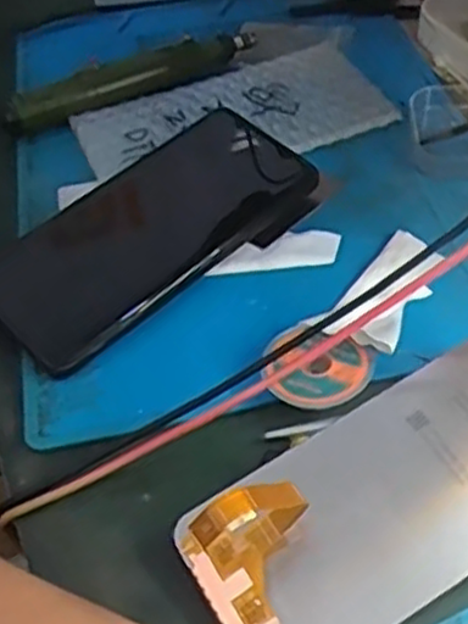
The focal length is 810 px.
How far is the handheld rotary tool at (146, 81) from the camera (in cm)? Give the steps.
Edges: (5, 119), (254, 37)
True size across the view ≈ 15.5 cm
Size in pixels = √((254 − 5)² + (119 − 37)²) = 262 px
Depth = focal length × true size ÷ size in pixels = 810 × 15.5 ÷ 262 = 47.9 cm
